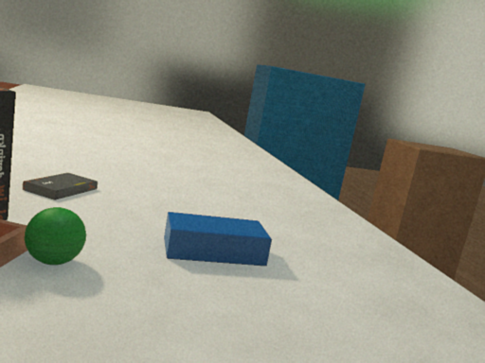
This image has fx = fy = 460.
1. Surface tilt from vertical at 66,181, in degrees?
90 degrees
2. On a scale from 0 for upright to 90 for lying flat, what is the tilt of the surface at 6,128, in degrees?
0 degrees
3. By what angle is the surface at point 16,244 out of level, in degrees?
90 degrees
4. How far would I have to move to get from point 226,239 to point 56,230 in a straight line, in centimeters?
12.9 cm
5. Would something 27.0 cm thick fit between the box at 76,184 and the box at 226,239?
no
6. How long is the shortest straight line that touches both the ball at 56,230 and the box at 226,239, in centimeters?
6.2 cm
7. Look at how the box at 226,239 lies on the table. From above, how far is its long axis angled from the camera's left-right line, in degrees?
12 degrees
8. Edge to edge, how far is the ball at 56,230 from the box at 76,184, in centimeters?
12.0 cm
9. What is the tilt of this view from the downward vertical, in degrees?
77 degrees
